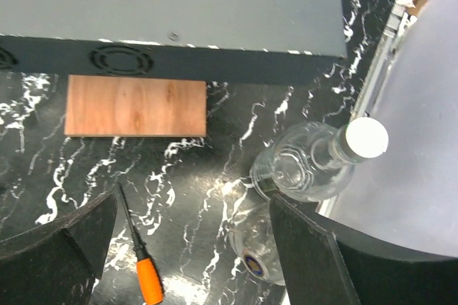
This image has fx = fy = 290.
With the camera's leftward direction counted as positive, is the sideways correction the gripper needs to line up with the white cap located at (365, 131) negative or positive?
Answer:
negative
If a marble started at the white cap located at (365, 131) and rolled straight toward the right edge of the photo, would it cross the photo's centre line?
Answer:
no
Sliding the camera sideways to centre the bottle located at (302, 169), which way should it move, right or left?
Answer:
right
